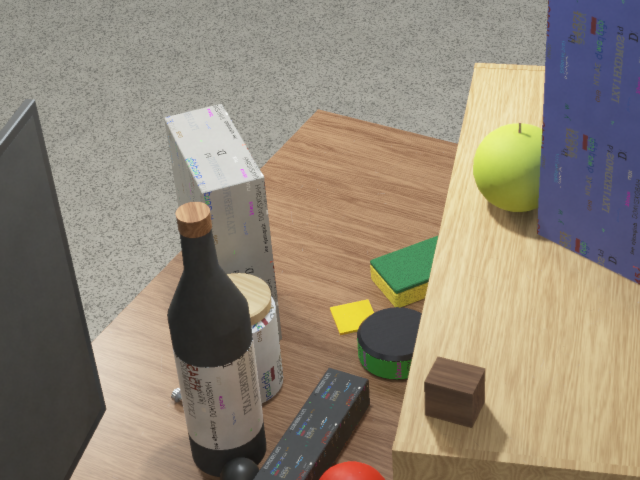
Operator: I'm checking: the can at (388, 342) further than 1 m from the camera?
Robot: Yes
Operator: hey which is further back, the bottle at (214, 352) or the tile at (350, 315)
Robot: tile
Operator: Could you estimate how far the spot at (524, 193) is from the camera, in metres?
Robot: 1.05
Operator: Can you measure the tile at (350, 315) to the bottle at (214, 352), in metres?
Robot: 0.31
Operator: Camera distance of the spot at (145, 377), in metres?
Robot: 1.43
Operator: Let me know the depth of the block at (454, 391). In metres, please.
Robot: 0.89
